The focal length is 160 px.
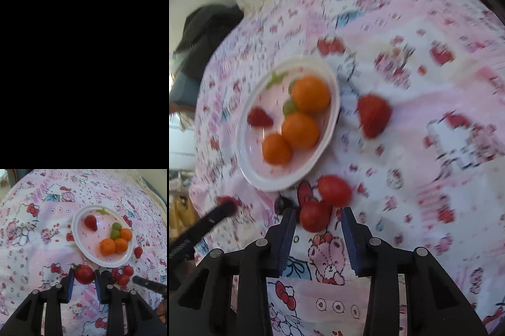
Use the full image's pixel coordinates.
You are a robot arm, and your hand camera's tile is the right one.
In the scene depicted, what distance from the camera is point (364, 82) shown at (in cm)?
15.7

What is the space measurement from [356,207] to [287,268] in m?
0.119

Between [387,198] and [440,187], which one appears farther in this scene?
[387,198]

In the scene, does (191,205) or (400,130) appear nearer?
(400,130)

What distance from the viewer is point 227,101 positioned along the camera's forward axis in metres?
0.304

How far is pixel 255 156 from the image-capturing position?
0.231 m

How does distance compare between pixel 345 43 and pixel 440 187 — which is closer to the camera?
pixel 440 187

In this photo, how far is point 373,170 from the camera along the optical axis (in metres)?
0.146

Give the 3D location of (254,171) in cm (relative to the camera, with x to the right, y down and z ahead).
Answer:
(-12.1, 0.5, 21.5)

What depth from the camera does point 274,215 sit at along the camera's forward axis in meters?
0.207

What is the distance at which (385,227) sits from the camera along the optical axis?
0.126 meters

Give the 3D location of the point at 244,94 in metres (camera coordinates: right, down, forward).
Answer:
(-0.179, -0.150, 0.254)

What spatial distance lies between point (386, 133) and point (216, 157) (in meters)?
0.349

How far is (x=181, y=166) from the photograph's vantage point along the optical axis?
1.505m

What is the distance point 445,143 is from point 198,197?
51.8 cm

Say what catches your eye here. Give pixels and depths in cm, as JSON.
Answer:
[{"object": "cartoon-print cloth", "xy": [428, 155], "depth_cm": 11.2}, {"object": "plate", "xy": [245, 155], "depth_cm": 22.9}]

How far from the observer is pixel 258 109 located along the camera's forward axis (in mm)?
218

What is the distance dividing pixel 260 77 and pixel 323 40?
0.146m
